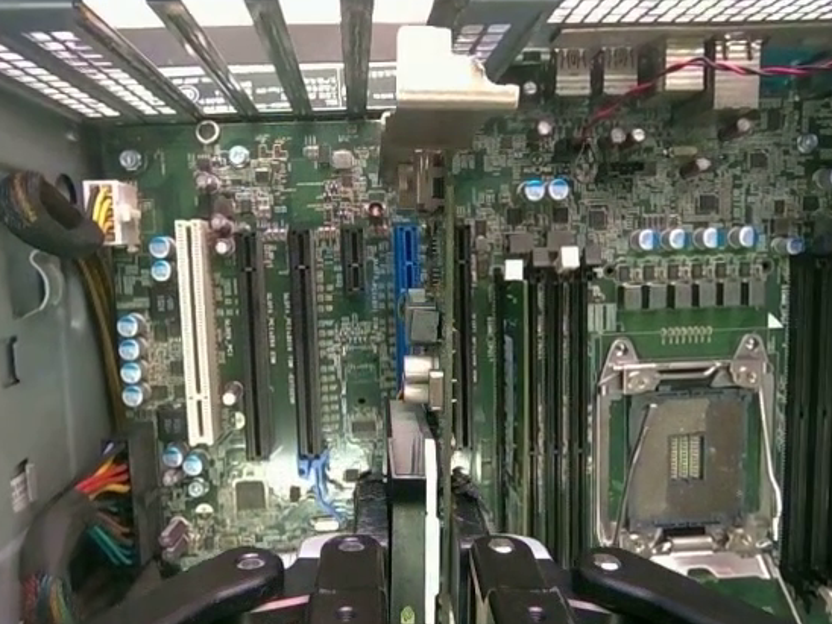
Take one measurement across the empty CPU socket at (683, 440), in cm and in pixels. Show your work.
Real span ≈ 7.6 cm
Opposite edges: (682, 357), (686, 533)
Apparent span = √((686 − 682)² + (533 − 357)²) = 176 px
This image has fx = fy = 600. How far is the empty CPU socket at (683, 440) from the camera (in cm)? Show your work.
Distance from the camera = focal length × real span / apparent span = 600 × 7.6 / 176 = 25.9 cm
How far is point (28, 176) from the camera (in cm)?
17.6
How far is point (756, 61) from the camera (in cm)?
20.9
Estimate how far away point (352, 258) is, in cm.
23.0
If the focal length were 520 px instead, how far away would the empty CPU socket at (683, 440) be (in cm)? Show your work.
Distance from the camera = focal length × real span / apparent span = 520 × 7.6 / 176 = 22.5 cm
